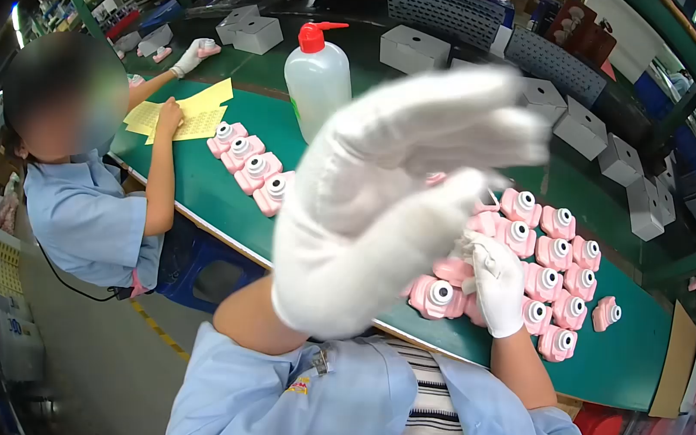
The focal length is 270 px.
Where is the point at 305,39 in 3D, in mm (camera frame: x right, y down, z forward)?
(-56, -234, 287)

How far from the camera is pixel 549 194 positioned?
1.428 feet

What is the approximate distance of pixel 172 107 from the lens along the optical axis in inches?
19.48

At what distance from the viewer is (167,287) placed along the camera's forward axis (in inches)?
26.22

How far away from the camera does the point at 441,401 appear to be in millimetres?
194

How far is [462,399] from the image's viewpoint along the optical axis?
0.187 m

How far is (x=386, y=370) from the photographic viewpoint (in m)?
0.230

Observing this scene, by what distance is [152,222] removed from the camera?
389 millimetres

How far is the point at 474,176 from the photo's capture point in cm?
6.2

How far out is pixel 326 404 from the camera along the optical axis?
0.595 ft

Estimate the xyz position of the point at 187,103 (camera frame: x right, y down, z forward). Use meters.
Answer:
(-0.417, -0.300, 0.548)
